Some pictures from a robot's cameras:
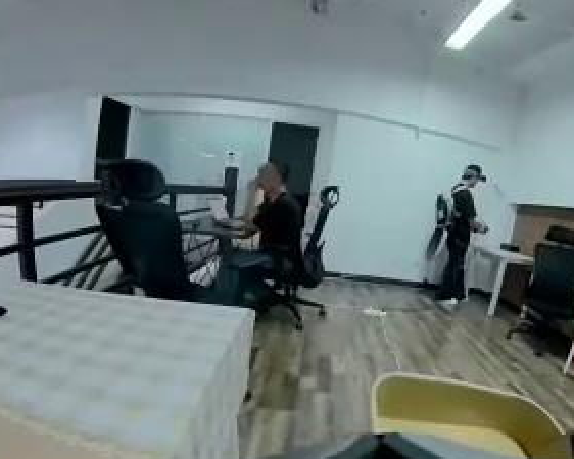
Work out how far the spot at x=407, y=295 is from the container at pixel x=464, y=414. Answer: The distance is about 11.5 ft.
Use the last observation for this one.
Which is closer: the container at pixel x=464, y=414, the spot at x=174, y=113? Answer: Should be the container at pixel x=464, y=414.
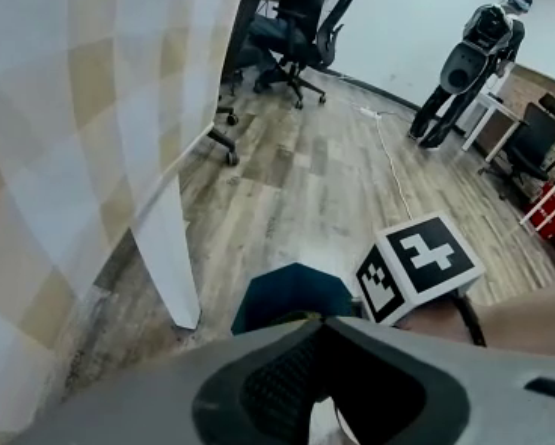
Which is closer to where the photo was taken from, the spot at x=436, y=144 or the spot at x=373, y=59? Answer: It looks like the spot at x=436, y=144 is nearer.
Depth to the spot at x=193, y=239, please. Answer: Its depth is about 2.4 ft.
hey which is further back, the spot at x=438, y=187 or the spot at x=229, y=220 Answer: That would be the spot at x=438, y=187.
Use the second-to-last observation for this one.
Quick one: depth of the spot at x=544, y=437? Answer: Estimated at 0.5 ft.
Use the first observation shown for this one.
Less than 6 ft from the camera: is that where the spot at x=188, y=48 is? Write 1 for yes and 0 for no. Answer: 0
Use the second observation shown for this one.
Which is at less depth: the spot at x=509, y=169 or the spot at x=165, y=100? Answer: Pretty sure it's the spot at x=165, y=100.
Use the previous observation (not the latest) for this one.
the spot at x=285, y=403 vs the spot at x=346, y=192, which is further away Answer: The farther one is the spot at x=346, y=192.
